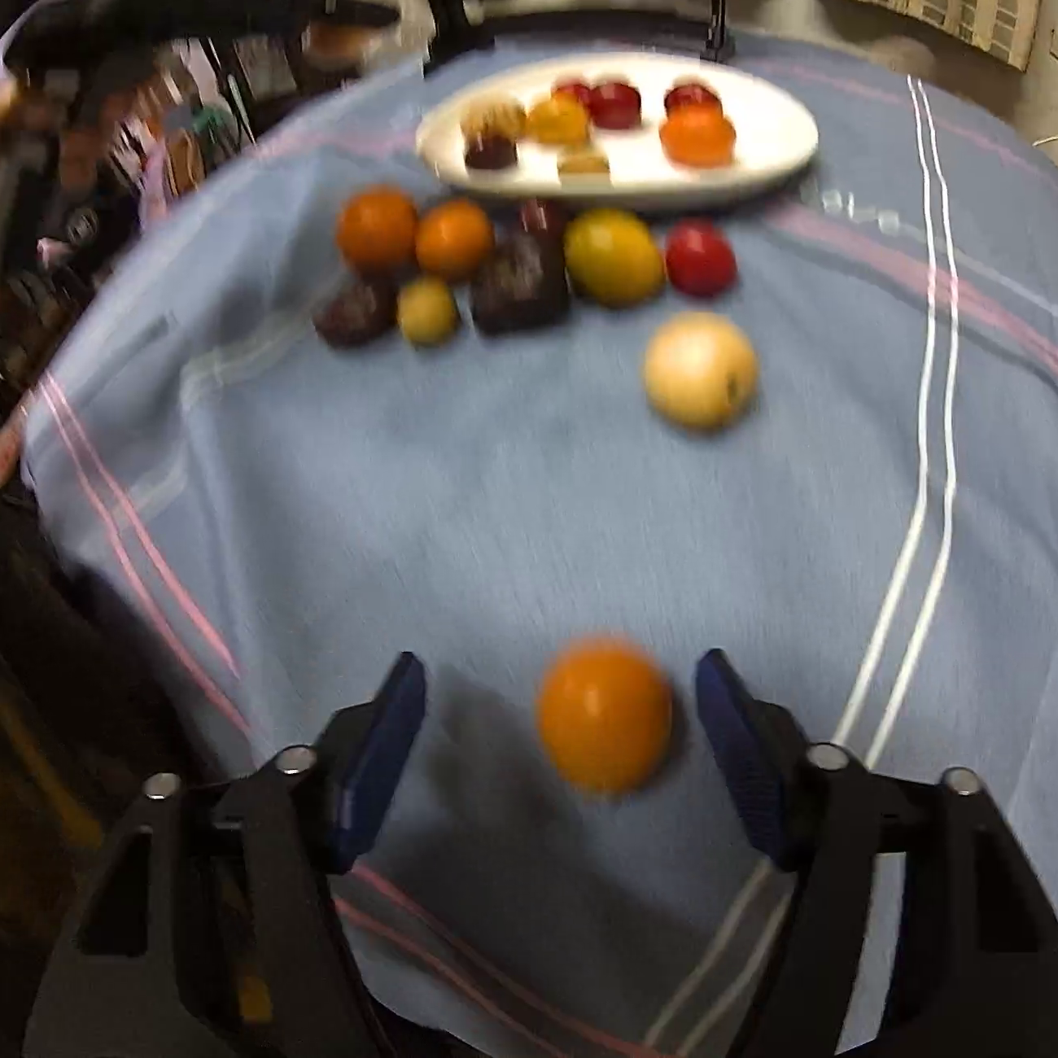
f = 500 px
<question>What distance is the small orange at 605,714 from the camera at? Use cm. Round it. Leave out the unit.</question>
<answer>11</answer>
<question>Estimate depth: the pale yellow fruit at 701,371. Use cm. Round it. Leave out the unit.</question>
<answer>15</answer>
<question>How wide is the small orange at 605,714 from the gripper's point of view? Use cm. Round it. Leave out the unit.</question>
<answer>3</answer>
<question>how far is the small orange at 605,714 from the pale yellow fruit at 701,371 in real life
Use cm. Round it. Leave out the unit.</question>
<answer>10</answer>
